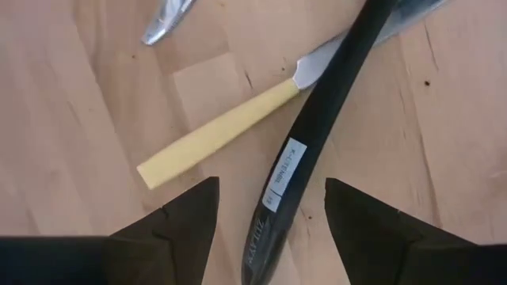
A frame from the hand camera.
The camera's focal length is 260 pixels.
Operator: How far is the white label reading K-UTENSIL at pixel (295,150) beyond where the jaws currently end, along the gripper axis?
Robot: 2.8 centimetres.
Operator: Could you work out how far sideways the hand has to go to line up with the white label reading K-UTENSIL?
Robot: Right: 1.2 centimetres.
